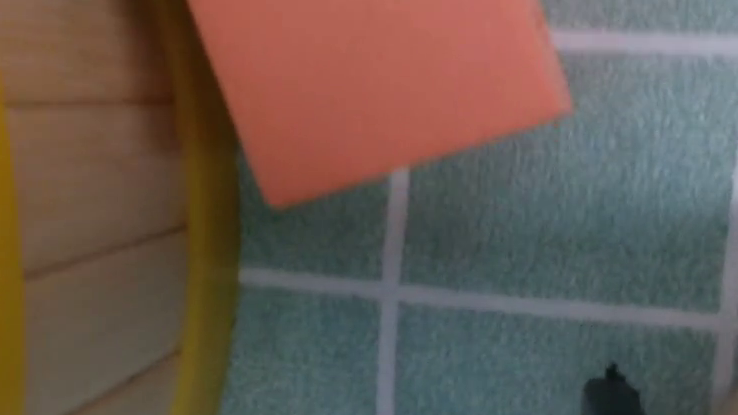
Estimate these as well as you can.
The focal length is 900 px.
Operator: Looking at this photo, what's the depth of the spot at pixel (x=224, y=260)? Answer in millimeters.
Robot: 139
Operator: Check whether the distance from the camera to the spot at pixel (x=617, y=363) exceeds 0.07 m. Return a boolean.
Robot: true
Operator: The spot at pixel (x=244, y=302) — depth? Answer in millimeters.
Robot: 145
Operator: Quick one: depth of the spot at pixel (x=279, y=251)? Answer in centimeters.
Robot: 14.2
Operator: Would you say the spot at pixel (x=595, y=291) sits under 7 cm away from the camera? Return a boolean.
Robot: false
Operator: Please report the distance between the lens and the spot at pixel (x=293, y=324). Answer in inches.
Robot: 5.6
